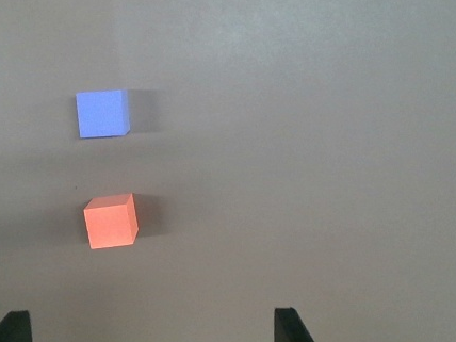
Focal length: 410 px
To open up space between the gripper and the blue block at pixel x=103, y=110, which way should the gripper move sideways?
right
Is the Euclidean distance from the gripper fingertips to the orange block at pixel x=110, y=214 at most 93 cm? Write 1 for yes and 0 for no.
1
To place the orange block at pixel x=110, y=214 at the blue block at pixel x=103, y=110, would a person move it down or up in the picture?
up
